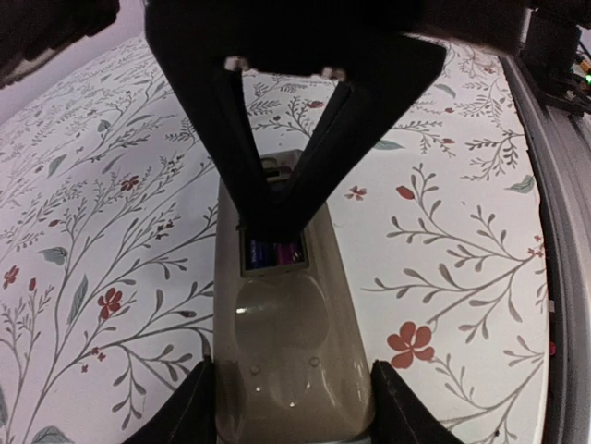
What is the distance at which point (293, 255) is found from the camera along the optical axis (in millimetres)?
110

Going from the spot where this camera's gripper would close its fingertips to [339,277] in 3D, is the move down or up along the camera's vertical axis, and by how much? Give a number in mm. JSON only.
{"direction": "up", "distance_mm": 31}

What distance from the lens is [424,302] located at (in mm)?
114

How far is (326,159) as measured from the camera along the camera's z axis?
0.08 meters

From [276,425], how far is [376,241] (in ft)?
0.29

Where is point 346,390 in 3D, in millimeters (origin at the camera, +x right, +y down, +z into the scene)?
(15, 48, 79)

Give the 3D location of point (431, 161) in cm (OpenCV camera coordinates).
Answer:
(8.1, -3.3, 17.0)

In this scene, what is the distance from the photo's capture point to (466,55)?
11.44 inches

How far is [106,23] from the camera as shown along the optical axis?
0.230ft

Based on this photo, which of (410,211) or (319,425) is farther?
(410,211)

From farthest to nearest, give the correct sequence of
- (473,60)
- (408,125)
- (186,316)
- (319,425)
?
(473,60) → (408,125) → (186,316) → (319,425)

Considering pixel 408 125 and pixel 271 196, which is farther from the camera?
pixel 408 125

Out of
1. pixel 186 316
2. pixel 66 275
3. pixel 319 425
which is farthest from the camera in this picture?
pixel 66 275

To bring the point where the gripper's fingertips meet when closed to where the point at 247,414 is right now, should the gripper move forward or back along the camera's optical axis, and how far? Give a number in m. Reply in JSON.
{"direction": "back", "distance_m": 0.019}

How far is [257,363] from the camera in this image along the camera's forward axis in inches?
3.30

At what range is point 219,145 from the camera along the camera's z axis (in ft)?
0.25

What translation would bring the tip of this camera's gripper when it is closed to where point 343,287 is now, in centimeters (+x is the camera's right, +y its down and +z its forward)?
(1.7, -2.8, 1.1)

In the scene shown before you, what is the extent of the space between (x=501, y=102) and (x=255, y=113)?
205mm

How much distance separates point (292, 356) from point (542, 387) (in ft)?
0.32

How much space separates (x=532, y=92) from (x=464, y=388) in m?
0.28

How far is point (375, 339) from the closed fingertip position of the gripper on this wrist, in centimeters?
3.3

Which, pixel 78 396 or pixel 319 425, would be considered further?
pixel 78 396

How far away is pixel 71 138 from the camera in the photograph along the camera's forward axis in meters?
0.25

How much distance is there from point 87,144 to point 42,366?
20.1 cm

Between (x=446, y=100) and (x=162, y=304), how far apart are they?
0.24 metres

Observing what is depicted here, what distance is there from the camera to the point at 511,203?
14.1cm

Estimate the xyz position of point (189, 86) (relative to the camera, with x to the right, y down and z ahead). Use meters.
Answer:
(-0.022, -0.028, 0.060)
